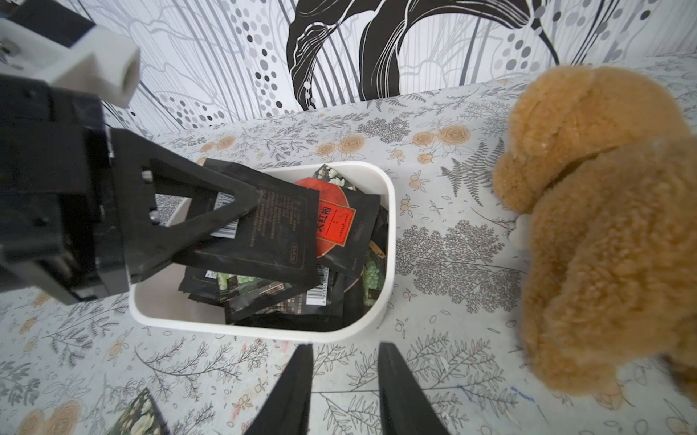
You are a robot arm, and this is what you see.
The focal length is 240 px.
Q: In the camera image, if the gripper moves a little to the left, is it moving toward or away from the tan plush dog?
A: Away from
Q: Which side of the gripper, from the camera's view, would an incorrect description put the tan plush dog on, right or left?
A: Left
